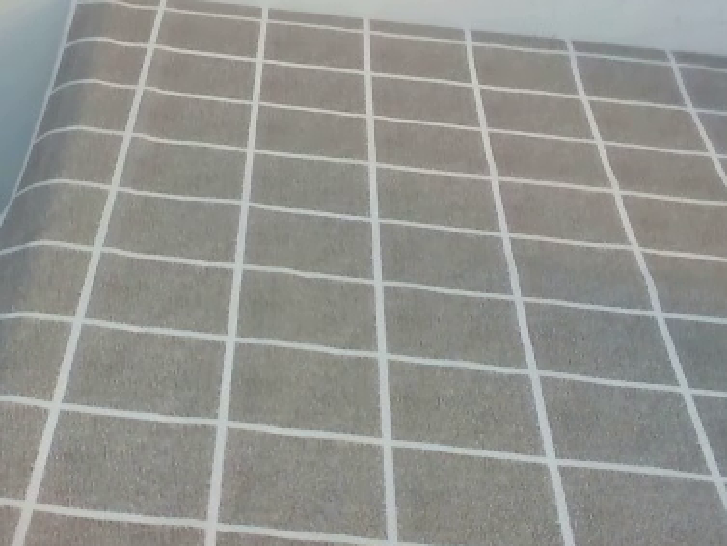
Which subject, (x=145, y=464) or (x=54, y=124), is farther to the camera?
(x=54, y=124)

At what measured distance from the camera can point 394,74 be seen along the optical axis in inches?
21.89

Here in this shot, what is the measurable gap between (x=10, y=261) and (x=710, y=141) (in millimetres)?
320

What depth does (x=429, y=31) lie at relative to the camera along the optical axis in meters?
0.600

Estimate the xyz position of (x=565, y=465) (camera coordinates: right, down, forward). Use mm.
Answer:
(60, 58, 353)

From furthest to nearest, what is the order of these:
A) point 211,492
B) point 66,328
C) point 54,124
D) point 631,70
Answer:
point 631,70, point 54,124, point 66,328, point 211,492

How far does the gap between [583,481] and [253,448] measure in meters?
0.098

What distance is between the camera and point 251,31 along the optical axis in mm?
568

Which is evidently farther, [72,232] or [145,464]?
[72,232]

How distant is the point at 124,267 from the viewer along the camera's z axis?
399 millimetres

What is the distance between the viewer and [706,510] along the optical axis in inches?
13.67

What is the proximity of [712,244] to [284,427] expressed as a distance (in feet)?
0.694

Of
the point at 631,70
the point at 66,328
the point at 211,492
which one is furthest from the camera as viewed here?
the point at 631,70

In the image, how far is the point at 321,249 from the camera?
1.406ft

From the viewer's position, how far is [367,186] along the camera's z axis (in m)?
0.471

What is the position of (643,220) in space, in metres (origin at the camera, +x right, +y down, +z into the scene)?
(0.111, -0.020, 0.482)

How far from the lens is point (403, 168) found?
1.599 ft

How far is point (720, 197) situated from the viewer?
1.662 ft

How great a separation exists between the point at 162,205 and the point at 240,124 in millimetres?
75

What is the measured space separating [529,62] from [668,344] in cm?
21.7

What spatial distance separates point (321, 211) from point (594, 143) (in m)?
0.145

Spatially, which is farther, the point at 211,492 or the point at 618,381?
the point at 618,381

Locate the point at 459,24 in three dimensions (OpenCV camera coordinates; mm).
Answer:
(48, -125, 609)
